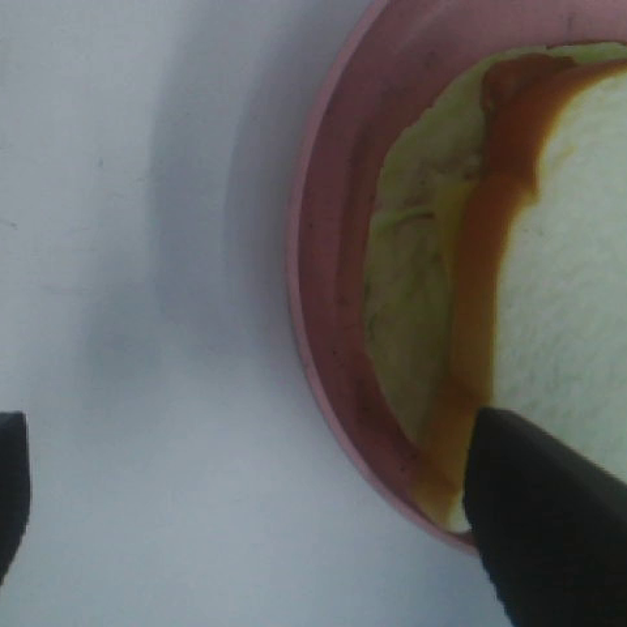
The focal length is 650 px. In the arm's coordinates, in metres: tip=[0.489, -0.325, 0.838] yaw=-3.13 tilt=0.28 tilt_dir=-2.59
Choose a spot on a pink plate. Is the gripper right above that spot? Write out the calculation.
Pink plate: pixel (324, 299)
Spot straight below the gripper: (177, 331)
Error right in the image ≈ 0.044 m
Error up in the image ≈ 0.009 m
Image right, in the arm's axes = (cos(yaw), sin(yaw)) = (cos(-3.13), sin(-3.13)) = (-1.000, -0.012)
Image up, in the arm's axes = (-sin(yaw), cos(yaw)) = (0.012, -1.000)
Move = error right · image right + error up · image up = 0.044 · (-1.000, -0.012) + 0.009 · (0.012, -1.000) = (-0.044, -0.010) m
New position = tip + move = (0.489, -0.325) + (-0.044, -0.010) = (0.445, -0.335) m
Length of the move = √((-0.044)² + (-0.010)²) = 0.045 m
Lined up (within 0.02 m)? 0.045 ≥ 0.02, so no
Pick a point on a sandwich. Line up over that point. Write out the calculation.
Sandwich: pixel (576, 263)
Spot straight below the gripper: (177, 331)
Error right in the image ≈ 0.101 m
Error up in the image ≈ 0.025 m
Image right, in the arm's axes = (cos(yaw), sin(yaw)) = (cos(-3.13), sin(-3.13)) = (-1.000, -0.012)
Image up, in the arm's axes = (-sin(yaw), cos(yaw)) = (0.012, -1.000)
Move = error right · image right + error up · image up = 0.101 · (-1.000, -0.012) + 0.025 · (0.012, -1.000) = (-0.101, -0.026) m
New position = tip + move = (0.489, -0.325) + (-0.101, -0.026) = (0.388, -0.351) m
Length of the move = √((-0.101)² + (-0.026)²) = 0.104 m
Lined up already (within 0.02 m)? 0.104 ≥ 0.02, so no
